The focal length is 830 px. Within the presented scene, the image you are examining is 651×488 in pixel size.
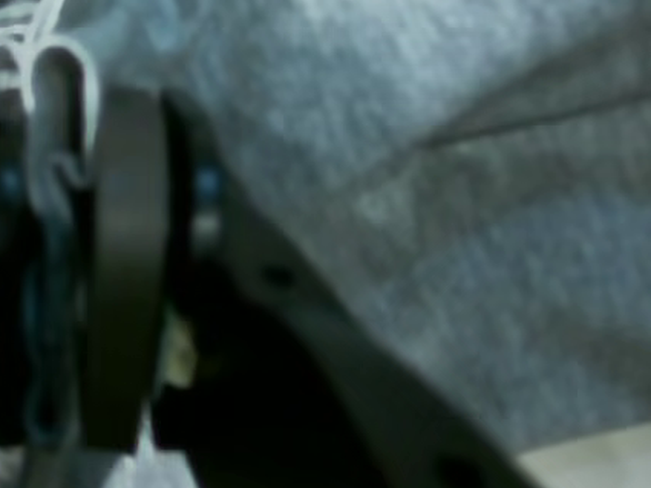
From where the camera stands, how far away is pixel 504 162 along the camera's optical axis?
0.173 meters

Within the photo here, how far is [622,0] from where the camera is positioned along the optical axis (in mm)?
154

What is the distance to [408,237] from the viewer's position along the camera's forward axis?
170mm

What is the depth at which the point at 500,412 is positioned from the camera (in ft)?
0.590

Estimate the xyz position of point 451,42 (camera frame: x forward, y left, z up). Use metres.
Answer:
(0.152, -0.020, 0.035)

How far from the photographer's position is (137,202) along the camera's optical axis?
9.3cm

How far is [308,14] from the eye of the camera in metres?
0.148

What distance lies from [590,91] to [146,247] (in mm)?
103

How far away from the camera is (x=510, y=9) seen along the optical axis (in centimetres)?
15.2

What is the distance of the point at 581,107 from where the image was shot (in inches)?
6.73

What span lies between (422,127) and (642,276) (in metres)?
0.056

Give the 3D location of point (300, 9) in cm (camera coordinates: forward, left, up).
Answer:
(14.8, 0.5, 4.1)

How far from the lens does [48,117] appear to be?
4.13 inches

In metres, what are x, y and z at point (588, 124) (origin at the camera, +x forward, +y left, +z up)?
(0.175, -0.048, 0.023)

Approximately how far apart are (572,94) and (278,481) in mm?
108
